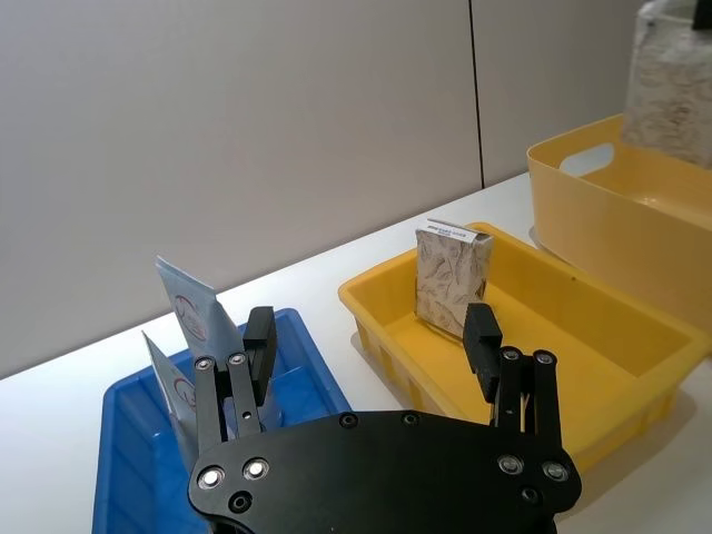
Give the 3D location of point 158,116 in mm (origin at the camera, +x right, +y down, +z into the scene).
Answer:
(-206, -160, 457)

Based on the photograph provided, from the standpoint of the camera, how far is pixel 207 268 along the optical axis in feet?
1.840

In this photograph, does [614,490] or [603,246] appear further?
[603,246]

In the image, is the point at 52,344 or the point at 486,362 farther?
the point at 52,344

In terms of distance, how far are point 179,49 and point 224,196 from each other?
0.163 meters

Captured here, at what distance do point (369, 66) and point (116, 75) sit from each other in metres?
0.285

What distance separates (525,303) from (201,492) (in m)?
0.384

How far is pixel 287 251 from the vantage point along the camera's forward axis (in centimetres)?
60.9

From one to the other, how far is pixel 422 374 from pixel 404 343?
0.122 m

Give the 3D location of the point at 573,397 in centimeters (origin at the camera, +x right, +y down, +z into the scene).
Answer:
(17.5, 10.4, 34.8)

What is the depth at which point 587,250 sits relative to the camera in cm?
41.7

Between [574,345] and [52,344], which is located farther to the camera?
[52,344]

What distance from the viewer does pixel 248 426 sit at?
134 mm

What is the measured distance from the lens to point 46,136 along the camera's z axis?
0.418 meters

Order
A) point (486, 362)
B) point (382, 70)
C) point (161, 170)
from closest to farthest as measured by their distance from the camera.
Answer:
point (486, 362), point (161, 170), point (382, 70)

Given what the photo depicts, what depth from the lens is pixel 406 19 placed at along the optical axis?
0.536 metres

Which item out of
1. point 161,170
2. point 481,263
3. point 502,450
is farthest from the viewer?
point 161,170

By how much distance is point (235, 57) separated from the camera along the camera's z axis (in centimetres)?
46.7

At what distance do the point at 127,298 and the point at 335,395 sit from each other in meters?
0.340

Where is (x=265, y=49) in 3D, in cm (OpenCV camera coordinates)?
(-9.8, -24.0, 47.8)

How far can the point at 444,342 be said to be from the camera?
425 mm

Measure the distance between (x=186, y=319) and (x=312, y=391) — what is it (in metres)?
0.147

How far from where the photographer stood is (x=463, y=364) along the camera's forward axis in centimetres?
39.9
